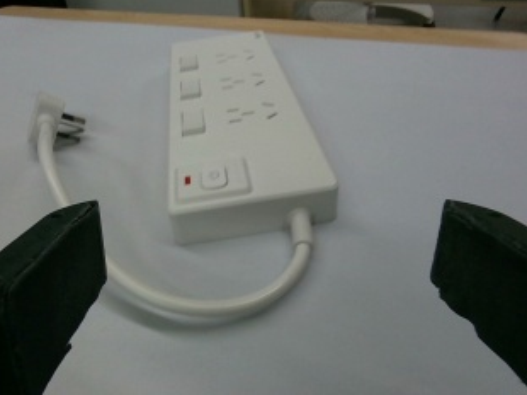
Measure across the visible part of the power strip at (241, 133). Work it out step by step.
True span ≈ 8.4 cm
Edges: (168, 146), (307, 123)
Span in the image = √((307 - 168)² + (146 - 123)²) = 141 px
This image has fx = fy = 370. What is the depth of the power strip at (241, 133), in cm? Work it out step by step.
Depth = focal length · true span / span in the image = 370 · 8.4 / 141 = 22.0 cm
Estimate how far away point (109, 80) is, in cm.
34.6
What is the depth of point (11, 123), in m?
0.306
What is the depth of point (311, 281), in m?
0.170
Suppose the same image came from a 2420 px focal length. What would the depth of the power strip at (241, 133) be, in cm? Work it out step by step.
Depth = focal length · true span / span in the image = 2420 · 8.4 / 141 = 144.2 cm
